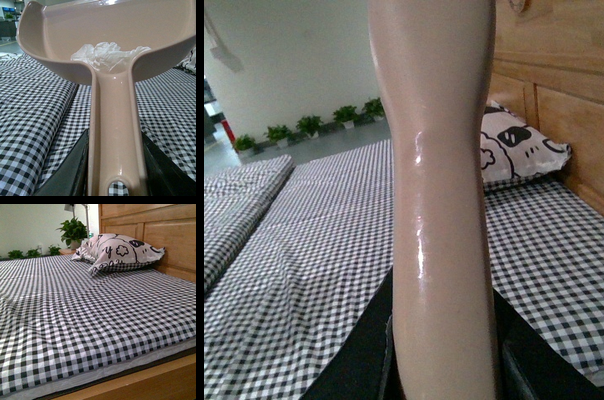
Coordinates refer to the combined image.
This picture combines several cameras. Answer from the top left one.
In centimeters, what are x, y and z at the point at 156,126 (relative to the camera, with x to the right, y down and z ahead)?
(20.1, 9.8, 55.9)

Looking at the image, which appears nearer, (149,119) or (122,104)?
(122,104)

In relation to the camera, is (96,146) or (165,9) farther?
(165,9)

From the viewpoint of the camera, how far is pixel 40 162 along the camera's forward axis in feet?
1.22

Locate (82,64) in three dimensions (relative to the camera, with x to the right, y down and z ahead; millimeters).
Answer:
(-10, -22, 108)

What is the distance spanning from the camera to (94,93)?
99mm

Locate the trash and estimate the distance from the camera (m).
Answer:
(104, 55), 0.173 m

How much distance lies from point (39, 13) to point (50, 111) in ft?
1.09

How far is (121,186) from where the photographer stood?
355 mm

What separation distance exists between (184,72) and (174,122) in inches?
27.41

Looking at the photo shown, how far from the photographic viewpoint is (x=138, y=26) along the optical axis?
0.20 meters

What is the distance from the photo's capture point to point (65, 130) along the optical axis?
1.757ft

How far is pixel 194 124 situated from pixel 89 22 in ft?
1.76

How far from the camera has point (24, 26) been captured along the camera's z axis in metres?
0.20

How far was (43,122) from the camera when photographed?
454 mm

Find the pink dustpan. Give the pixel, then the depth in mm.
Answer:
(123, 36), 202 mm

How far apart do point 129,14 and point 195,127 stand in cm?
50.0

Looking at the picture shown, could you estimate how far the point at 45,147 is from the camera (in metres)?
0.40

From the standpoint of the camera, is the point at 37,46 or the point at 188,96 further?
the point at 188,96
